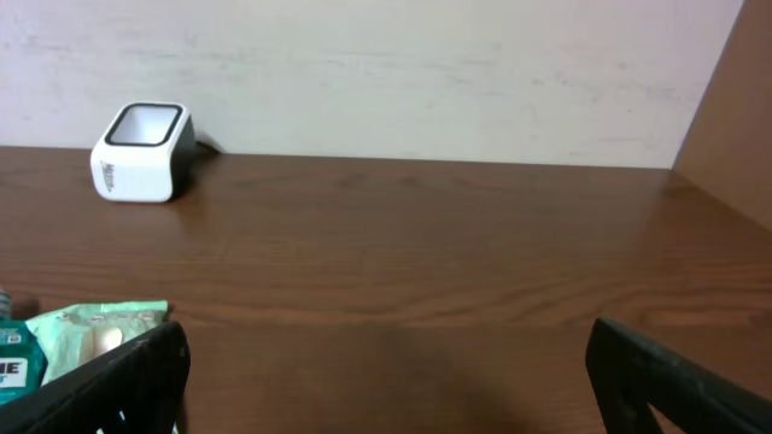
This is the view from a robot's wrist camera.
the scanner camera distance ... 16.5 inches
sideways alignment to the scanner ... 10.3 inches to the left
